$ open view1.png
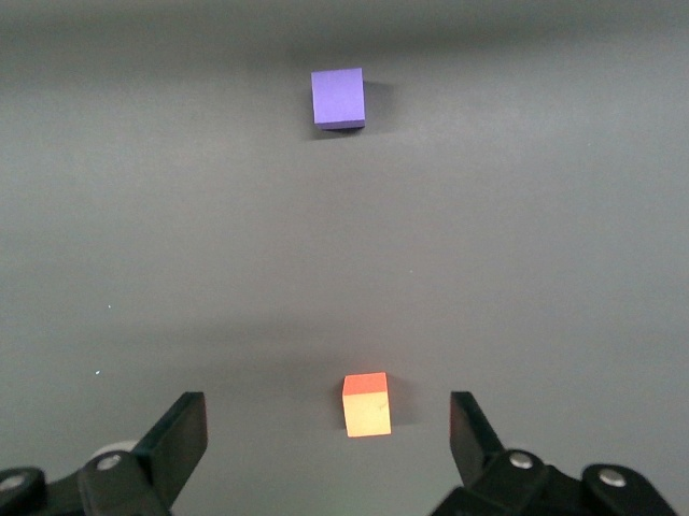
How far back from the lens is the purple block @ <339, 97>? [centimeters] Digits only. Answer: 50.5
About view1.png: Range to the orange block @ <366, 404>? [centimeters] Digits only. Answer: 56.9
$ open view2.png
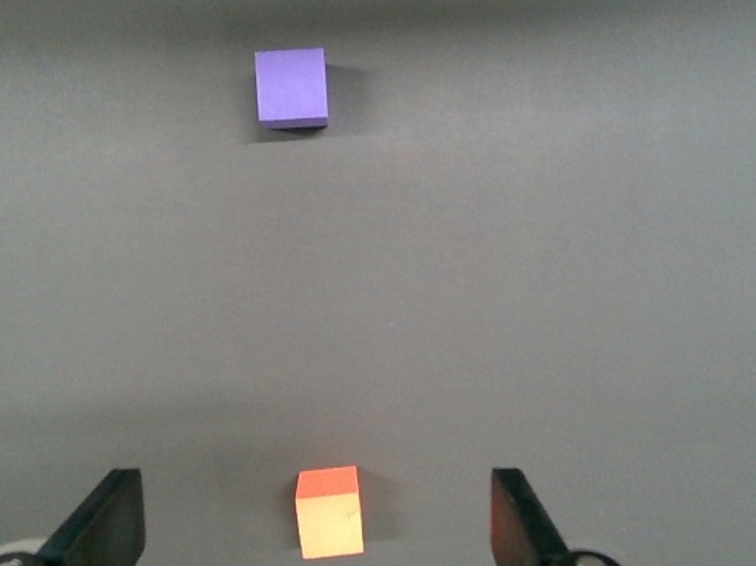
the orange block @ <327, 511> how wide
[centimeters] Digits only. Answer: 6.4
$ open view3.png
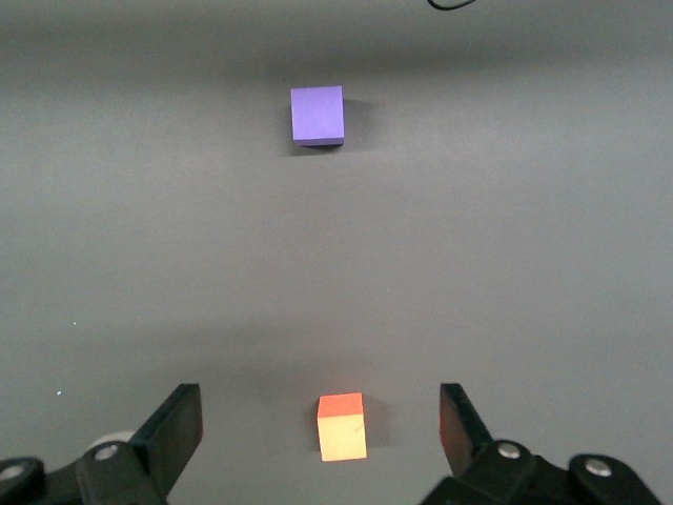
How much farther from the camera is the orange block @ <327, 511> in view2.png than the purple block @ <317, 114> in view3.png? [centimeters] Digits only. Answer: 8.7
